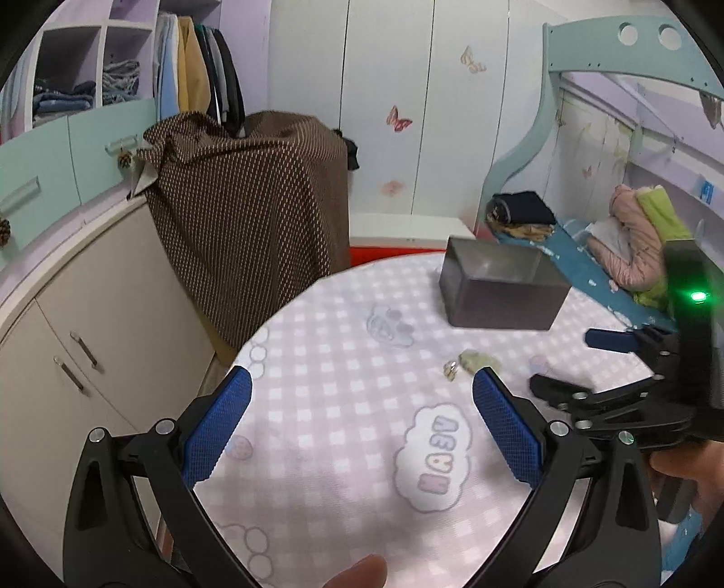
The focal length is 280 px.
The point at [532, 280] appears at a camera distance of 26.0 centimeters.
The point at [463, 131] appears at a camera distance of 115.7 centimeters.
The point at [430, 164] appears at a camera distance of 127.0 centimeters.
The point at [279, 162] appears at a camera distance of 55.1 centimeters.
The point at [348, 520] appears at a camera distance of 14.0 centimeters.
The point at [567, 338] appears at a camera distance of 28.2 centimeters.
